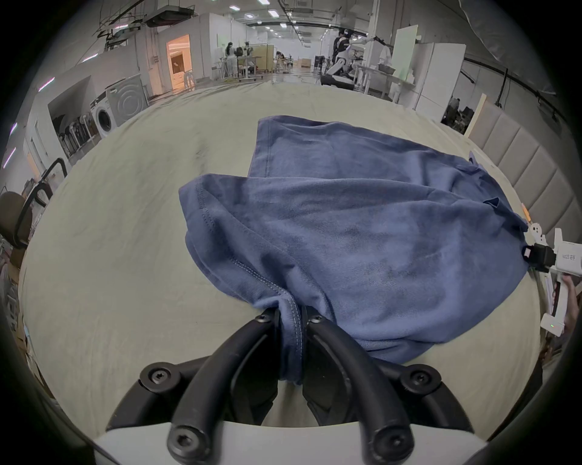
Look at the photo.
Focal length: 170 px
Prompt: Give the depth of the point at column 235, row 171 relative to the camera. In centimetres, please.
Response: I'd say 16.3 centimetres.

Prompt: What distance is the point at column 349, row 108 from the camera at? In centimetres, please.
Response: About 34.5 centimetres from the camera.

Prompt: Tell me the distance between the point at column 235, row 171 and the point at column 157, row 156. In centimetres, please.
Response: It comes to 15.1 centimetres.

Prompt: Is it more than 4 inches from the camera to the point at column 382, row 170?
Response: yes

